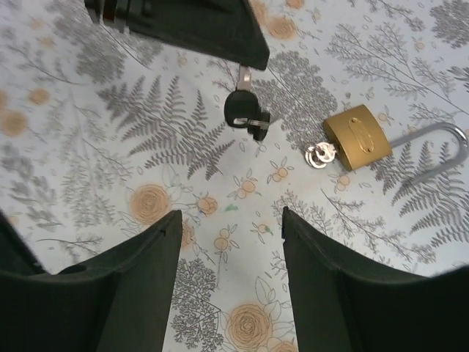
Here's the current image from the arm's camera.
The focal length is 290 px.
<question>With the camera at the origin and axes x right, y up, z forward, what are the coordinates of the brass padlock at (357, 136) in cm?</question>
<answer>[11.6, 4.1, 27.3]</answer>
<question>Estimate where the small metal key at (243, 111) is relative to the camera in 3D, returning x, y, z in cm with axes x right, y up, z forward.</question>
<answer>[0.5, 4.1, 17.5]</answer>
